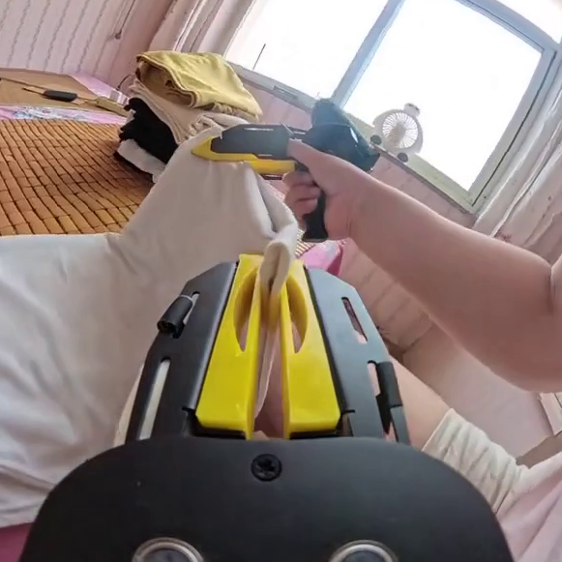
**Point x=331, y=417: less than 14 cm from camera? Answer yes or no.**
Yes.

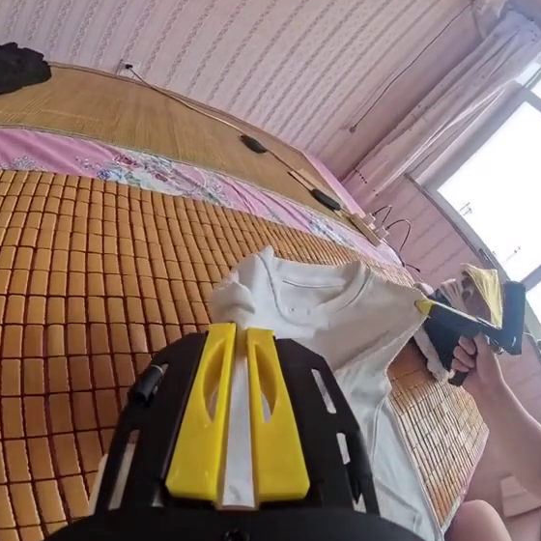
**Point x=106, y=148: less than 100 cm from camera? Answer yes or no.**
Yes.

